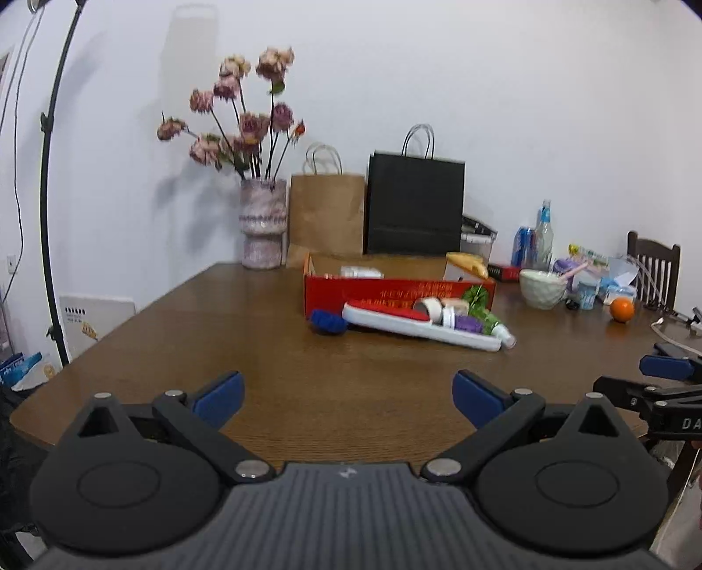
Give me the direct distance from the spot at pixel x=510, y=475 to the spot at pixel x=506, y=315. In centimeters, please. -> Around 60.1 cm.
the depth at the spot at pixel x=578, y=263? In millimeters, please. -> Around 775 mm.
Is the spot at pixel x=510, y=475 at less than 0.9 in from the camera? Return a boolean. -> False
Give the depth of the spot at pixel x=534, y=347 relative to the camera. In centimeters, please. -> Around 44.2 cm.
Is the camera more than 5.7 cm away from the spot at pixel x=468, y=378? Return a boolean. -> True
